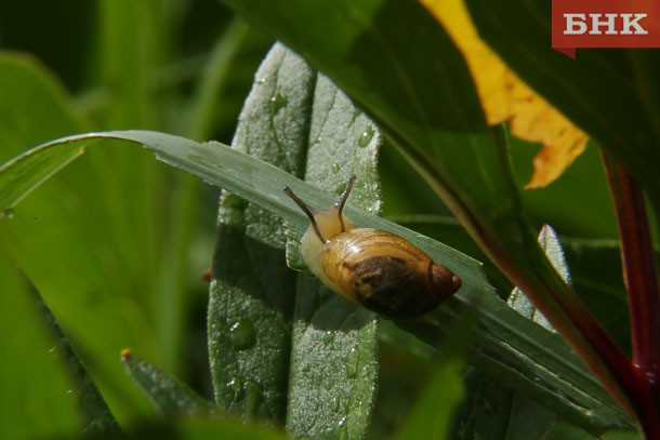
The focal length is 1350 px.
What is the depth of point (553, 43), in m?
0.10
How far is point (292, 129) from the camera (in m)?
0.14
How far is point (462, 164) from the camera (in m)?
0.11
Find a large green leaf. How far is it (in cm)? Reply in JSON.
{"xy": [260, 250], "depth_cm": 13.4}
